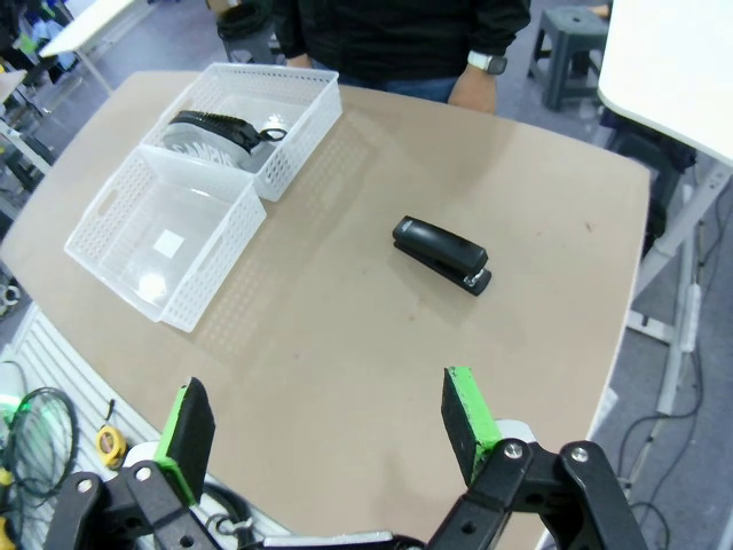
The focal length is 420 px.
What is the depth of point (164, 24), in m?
3.015
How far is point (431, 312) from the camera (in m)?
0.453
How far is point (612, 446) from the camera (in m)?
1.087
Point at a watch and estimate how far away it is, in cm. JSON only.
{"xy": [493, 63], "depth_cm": 57.8}
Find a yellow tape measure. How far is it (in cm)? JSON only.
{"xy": [110, 441], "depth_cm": 57.7}
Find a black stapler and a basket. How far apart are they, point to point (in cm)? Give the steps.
Black stapler: pixel (447, 252), depth ≈ 42.5 cm
Basket: pixel (168, 224), depth ≈ 59.2 cm
Difference across the image ≈ 39.4 cm
Depth difference = 59.2 − 42.5 = 16.7 cm
Distance = √(difference across the image² + depth difference²) = √(39.4² + 16.7²) = 42.8 cm
